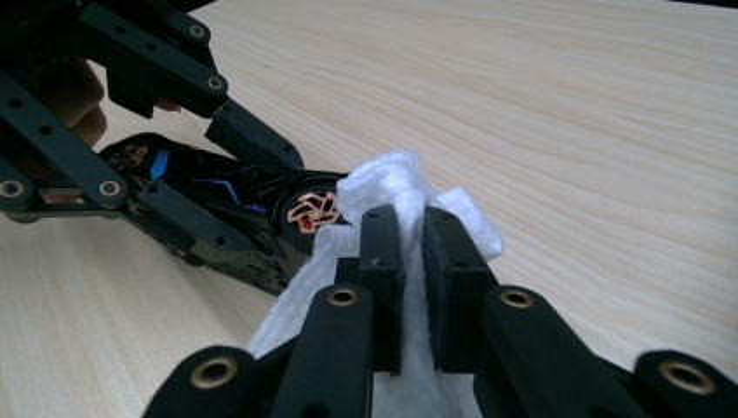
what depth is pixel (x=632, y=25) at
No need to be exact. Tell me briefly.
Measured from the camera, pixel (x=632, y=25) is 29 cm away.
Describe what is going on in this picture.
One black gripper holds a black toy car with blue markings while another holds a white cloth against it, above a pale wood-grain table.
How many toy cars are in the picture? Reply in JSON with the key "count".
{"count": 1}
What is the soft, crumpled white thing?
It is a cloth or wipe.
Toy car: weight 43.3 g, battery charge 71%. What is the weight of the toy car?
43.3 g
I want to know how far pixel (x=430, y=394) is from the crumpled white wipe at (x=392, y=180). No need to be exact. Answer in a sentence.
The vector from pixel (x=430, y=394) to the crumpled white wipe at (x=392, y=180) has a length of 5 cm.
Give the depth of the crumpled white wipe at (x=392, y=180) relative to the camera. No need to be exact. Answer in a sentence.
In this image, the depth of the crumpled white wipe at (x=392, y=180) is roughly 10 cm.
